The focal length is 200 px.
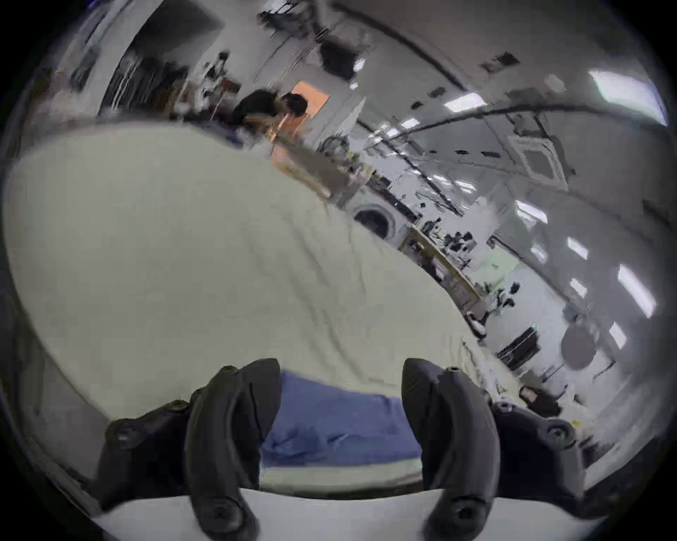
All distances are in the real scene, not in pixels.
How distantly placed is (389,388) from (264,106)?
1.924 metres

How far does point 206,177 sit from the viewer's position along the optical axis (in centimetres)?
41.2

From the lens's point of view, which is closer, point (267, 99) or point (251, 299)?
point (251, 299)

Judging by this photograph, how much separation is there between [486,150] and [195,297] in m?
9.824

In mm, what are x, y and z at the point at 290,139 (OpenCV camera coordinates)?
(-408, -1100, 1416)

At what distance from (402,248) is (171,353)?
6.508 ft

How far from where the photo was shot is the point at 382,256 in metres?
0.902

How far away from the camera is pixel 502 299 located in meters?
3.260

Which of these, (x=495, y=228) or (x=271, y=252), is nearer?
(x=271, y=252)

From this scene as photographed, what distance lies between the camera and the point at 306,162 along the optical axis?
5.096 ft

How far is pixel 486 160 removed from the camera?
21.047 feet

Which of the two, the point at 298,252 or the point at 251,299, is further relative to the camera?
the point at 298,252

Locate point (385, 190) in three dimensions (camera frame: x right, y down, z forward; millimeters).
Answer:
(393, -679, 1578)

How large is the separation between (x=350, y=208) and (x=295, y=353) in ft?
5.129

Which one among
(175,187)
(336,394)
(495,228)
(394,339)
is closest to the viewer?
(336,394)

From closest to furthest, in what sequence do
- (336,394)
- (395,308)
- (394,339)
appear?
1. (336,394)
2. (394,339)
3. (395,308)

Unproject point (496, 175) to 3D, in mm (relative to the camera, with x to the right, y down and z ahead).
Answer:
(5948, -3619, 5452)

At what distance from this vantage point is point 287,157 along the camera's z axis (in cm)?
157.3

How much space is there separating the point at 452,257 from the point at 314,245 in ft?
15.691

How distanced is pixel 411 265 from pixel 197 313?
1216mm

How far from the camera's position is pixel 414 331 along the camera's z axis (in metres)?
0.557

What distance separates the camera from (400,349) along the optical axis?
0.441m

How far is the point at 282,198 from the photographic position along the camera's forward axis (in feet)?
2.095
